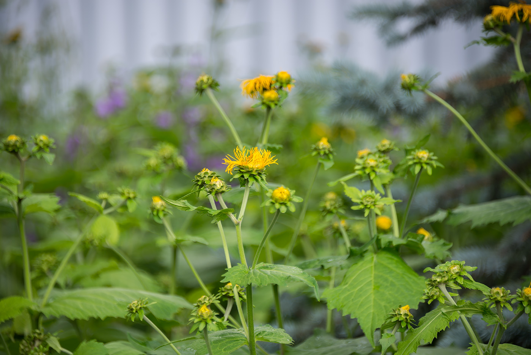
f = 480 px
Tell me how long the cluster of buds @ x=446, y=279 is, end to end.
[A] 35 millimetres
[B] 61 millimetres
B
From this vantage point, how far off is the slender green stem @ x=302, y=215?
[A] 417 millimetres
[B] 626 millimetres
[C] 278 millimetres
B
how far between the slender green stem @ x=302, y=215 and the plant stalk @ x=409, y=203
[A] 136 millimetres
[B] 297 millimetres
A
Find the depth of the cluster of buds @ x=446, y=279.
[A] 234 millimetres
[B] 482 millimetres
B
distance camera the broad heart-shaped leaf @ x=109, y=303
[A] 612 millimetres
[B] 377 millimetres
A
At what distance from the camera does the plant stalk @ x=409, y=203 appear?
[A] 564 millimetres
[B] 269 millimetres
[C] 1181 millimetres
A
